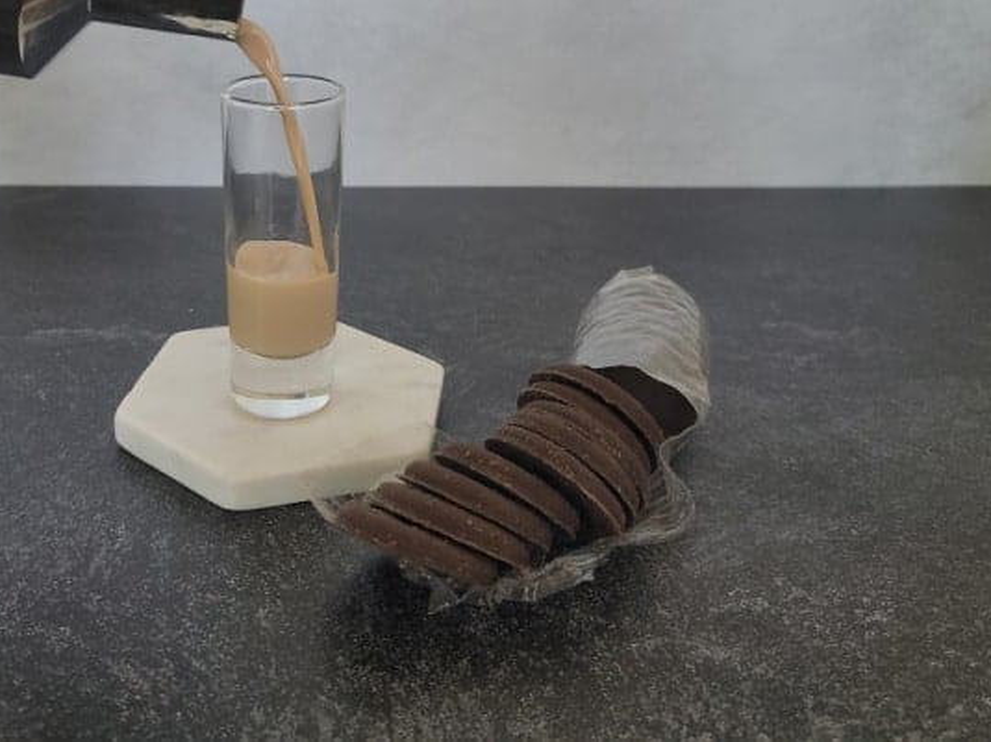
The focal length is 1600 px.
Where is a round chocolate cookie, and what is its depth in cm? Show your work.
Position in the image: (415, 544)
Endpoints: (336, 511), (497, 578)
Span in the image = √((497 − 336)² + (578 − 511)²) = 174 px
True span ≈ 4.6 cm
Depth = focal length × true span ÷ span in the image = 1600 × 4.6 ÷ 174 = 42.3 cm
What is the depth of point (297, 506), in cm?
48.6
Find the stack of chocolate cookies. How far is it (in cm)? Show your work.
Position in the image: (519, 483)
Endpoints: (375, 546), (656, 424)
Span in the image = √((656 − 375)² + (546 − 424)²) = 306 px
True span ≈ 8.4 cm
Depth = focal length × true span ÷ span in the image = 1600 × 8.4 ÷ 306 = 43.9 cm
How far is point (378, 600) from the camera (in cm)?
44.1
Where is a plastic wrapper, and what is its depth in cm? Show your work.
Position in the image: (660, 380)
Endpoints: (523, 602), (686, 295)
Span in the image = √((686 − 523)² + (602 − 295)²) = 348 px
True span ≈ 11.1 cm
Depth = focal length × true span ÷ span in the image = 1600 × 11.1 ÷ 348 = 51.0 cm
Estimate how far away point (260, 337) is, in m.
0.501
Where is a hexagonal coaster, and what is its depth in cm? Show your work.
Position in the image: (280, 450)
Endpoints: (113, 428), (436, 417)
Span in the image = √((436 − 113)² + (428 − 417)²) = 323 px
True span ≈ 10.2 cm
Depth = focal length × true span ÷ span in the image = 1600 × 10.2 ÷ 323 = 50.5 cm
